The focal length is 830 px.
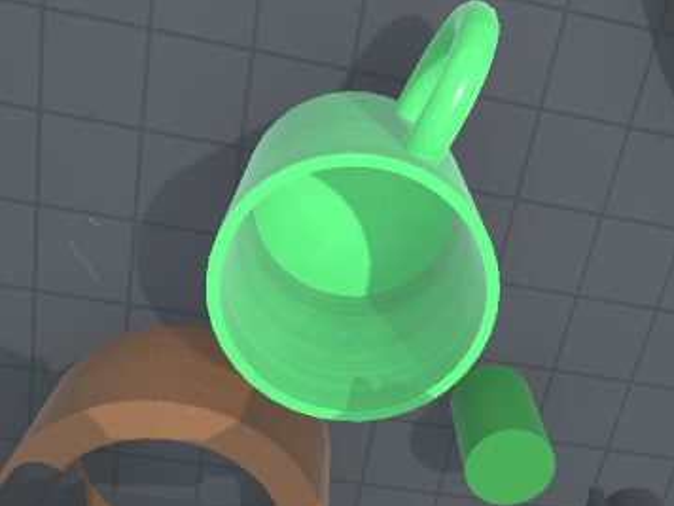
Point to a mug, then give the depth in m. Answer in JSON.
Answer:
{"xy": [362, 243], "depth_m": 0.265}

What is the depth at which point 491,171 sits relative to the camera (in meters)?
0.260

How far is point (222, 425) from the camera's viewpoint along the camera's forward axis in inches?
9.41

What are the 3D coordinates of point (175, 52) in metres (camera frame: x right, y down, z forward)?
(-0.046, -0.058, 0.250)

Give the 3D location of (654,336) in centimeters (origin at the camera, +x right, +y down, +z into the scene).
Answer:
(11.1, 2.9, 28.0)

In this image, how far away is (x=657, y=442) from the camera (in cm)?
29.5

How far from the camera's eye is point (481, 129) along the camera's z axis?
255 millimetres

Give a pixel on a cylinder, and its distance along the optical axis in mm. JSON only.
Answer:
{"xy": [500, 436], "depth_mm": 247}

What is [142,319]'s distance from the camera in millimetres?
281

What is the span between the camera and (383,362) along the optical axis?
8.92 inches

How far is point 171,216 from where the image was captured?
0.878ft

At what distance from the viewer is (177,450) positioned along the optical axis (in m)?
0.299
